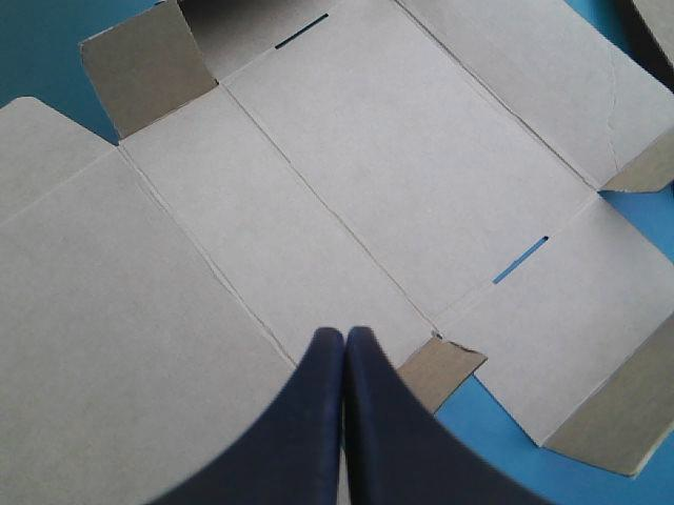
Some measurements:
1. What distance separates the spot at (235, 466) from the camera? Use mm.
67 mm, roughly.
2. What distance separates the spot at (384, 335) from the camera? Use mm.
385 mm, roughly.
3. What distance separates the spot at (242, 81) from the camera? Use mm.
452 mm, roughly.
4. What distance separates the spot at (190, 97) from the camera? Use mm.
440 mm, roughly.
